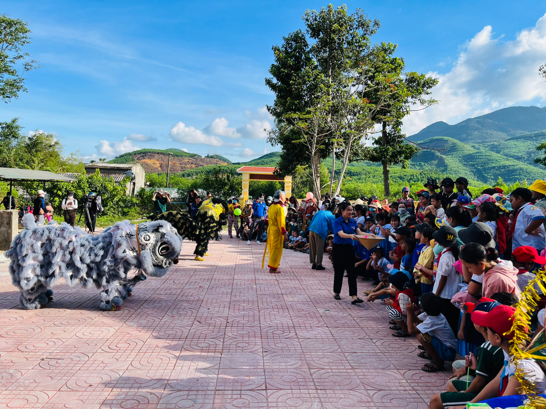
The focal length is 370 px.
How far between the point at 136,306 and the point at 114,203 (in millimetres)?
16205

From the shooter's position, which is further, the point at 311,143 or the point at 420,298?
the point at 311,143

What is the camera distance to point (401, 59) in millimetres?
19516

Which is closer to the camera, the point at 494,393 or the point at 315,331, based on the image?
the point at 494,393

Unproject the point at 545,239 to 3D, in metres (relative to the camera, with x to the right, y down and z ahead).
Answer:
(3.58, 0.46, 4.87)

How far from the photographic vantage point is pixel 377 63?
56.9 feet

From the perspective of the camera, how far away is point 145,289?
685cm

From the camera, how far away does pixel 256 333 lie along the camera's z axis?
15.5 ft

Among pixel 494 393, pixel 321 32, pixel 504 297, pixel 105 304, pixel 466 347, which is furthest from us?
pixel 321 32

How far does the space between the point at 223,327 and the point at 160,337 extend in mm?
798

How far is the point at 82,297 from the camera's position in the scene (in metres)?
6.25

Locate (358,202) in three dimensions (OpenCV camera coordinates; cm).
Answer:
(238, -5, 1029)

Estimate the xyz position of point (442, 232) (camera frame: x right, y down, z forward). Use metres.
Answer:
(1.90, 0.32, 4.15)

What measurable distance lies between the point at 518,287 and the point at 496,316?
59.8 inches

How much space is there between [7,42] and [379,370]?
2800 cm

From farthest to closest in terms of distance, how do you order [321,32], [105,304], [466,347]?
[321,32] > [105,304] > [466,347]

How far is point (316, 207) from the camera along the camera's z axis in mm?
12359

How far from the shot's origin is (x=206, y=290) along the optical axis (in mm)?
6844

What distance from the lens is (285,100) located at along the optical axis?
20266mm

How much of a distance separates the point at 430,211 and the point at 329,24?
1563 cm

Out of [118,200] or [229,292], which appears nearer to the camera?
[229,292]

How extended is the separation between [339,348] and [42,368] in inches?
123

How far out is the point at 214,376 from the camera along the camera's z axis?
3570 mm
